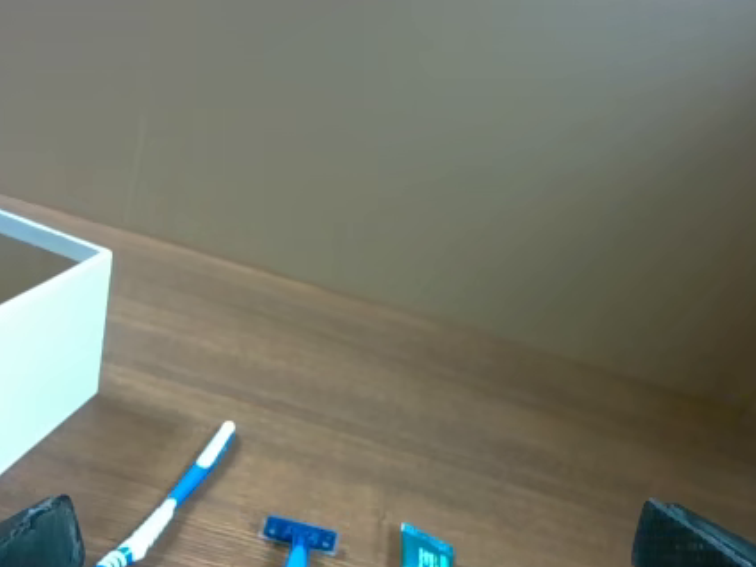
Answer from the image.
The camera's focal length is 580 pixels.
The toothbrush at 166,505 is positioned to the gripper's left.
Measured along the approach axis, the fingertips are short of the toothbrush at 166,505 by sixteen centimetres.
